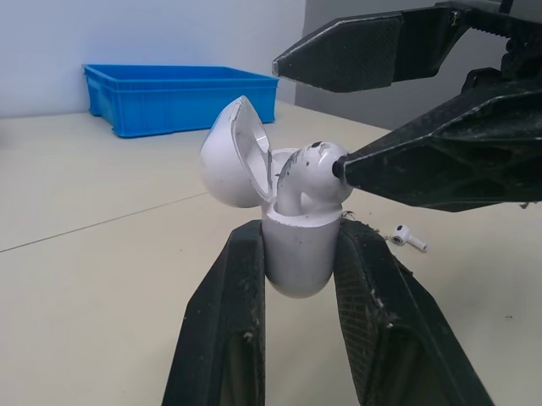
Relative to the camera, the spot at pixel <312, 64> sits at a depth of 4.4 inches.
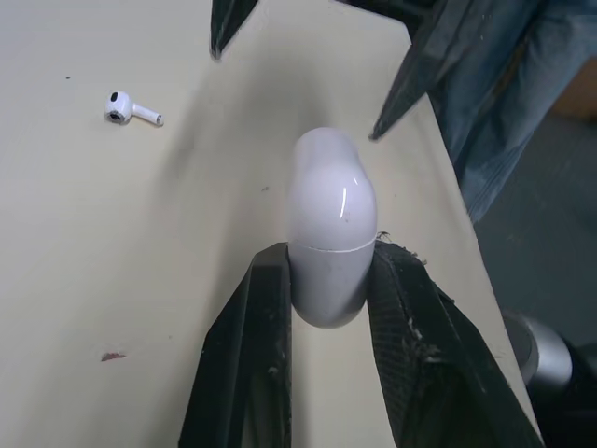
Relative to the camera, the spot at pixel <407, 333> sits at a depth of 2.5 inches.
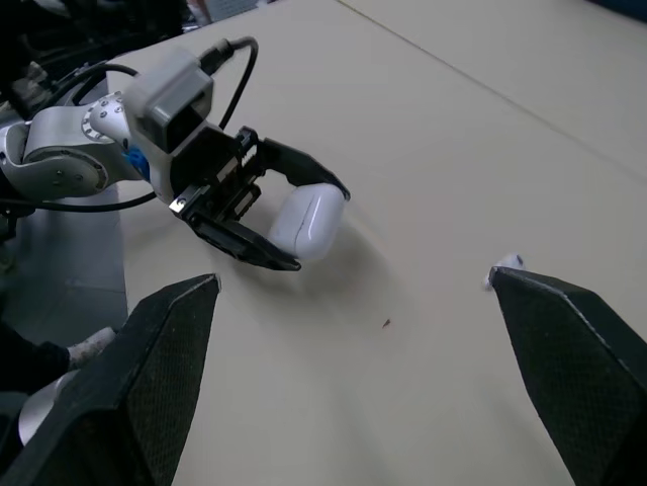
Relative to the camera, the spot at pixel <130, 297> sits at a depth of 12.5 inches.
